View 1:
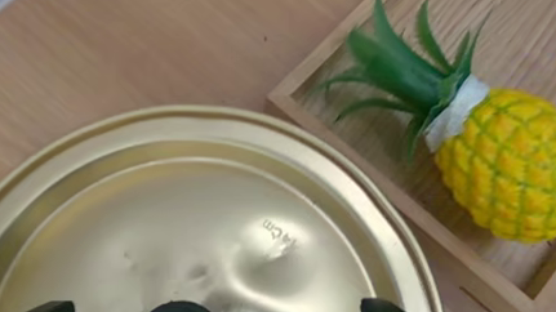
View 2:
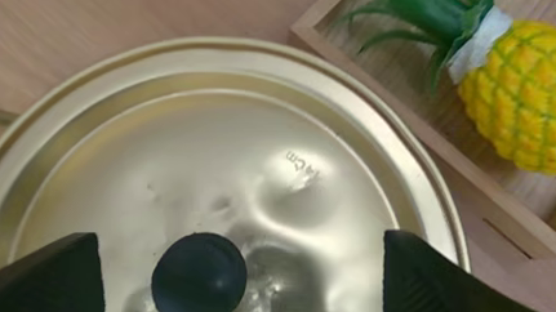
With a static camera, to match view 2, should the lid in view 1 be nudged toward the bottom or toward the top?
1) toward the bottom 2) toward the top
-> 2)
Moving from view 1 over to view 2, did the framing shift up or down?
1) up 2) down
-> 2)
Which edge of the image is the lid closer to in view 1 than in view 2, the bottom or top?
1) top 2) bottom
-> 2)
